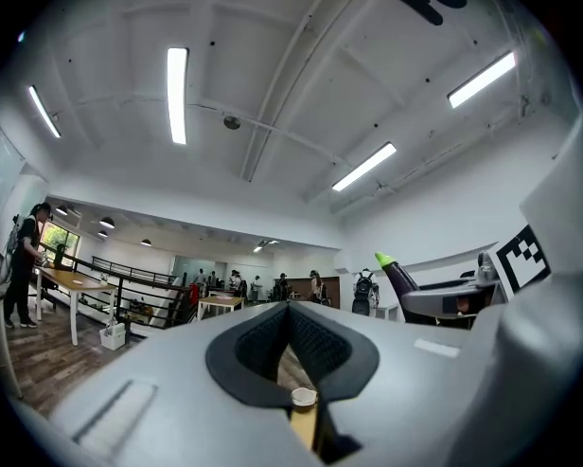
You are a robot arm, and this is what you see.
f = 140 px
### Which is nearest the camera out of the spot at pixel 295,168 and the spot at pixel 199,251?
The spot at pixel 295,168

### How far is the spot at pixel 361,165 from me, looking through this camera? Round it.
2.0 metres

### Estimate depth: the spot at pixel 335,305. Round it.
4.3 metres

### So how far is the spot at pixel 194,271 from the spot at pixel 219,191? Round it.
4.6 metres

